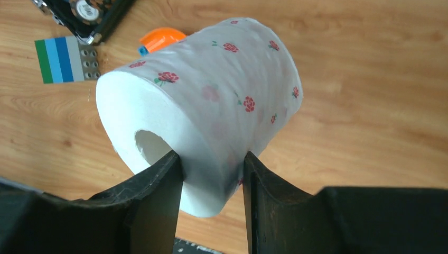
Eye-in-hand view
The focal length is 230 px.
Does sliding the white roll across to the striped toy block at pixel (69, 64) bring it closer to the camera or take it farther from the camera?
Farther
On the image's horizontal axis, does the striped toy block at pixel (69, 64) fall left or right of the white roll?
Left
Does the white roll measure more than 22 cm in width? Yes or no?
No
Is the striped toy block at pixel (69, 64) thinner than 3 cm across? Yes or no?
No
